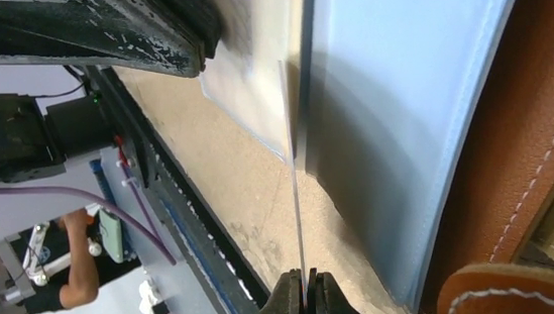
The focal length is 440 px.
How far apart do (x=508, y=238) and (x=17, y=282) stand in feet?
5.05

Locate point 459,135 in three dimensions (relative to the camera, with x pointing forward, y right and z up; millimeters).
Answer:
(77, 33, 4)

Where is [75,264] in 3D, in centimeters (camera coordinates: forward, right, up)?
(183.6, -81.8, -43.8)

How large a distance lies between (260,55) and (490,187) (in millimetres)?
81

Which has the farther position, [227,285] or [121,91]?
[121,91]

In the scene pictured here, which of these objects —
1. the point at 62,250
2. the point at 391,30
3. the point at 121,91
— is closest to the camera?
the point at 391,30

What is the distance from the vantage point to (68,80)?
787 millimetres

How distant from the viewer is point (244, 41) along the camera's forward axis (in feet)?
0.48

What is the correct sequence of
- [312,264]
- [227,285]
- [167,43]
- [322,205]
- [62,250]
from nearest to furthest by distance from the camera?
[167,43]
[322,205]
[312,264]
[227,285]
[62,250]

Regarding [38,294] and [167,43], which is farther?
[38,294]

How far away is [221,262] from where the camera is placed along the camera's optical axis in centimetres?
35.7

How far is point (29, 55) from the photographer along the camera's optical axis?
0.15 meters

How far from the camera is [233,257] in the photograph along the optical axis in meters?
0.34

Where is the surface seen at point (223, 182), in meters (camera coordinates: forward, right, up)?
(0.286, -0.034, -0.016)

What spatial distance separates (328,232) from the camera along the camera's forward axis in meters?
0.18

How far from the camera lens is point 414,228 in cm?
9.8

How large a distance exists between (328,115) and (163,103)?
249 millimetres

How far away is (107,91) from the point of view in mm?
511

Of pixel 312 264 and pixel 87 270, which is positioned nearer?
pixel 312 264

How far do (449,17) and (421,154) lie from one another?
0.03 m

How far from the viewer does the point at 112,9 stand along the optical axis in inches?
5.12

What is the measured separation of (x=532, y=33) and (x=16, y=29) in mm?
150
